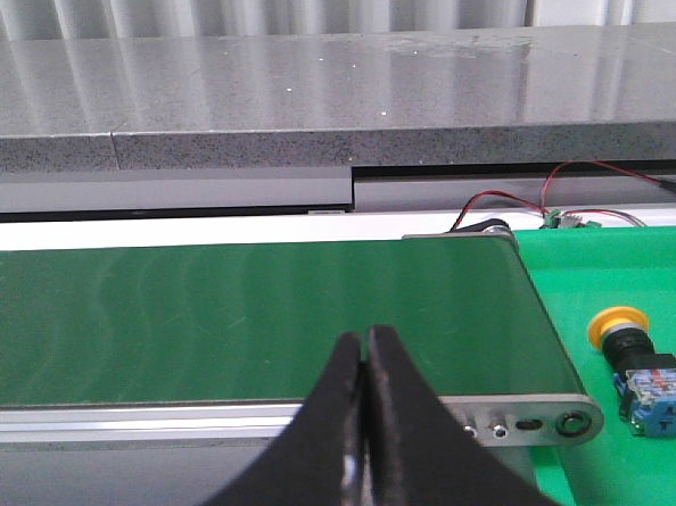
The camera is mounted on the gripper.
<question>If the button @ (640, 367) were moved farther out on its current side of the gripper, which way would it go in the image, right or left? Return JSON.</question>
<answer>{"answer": "right"}</answer>
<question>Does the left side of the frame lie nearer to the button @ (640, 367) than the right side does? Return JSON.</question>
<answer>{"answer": "no"}</answer>
